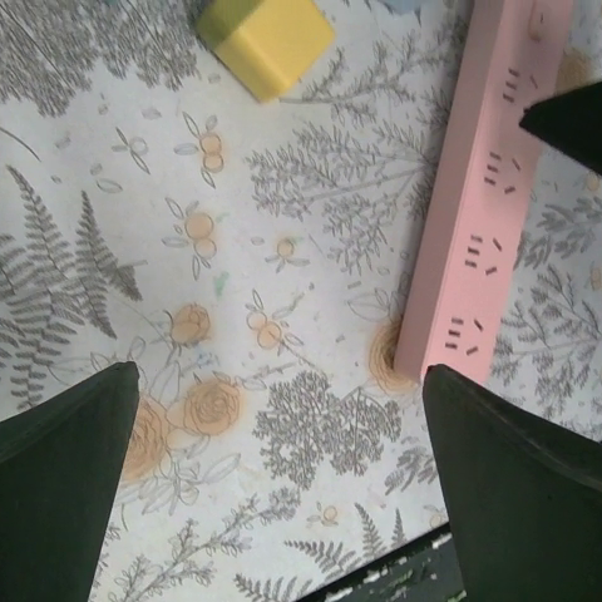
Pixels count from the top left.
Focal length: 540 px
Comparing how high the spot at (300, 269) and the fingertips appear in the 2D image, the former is higher.
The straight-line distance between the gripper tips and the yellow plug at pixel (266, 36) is 0.14 metres.
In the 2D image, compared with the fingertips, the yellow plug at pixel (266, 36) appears higher.
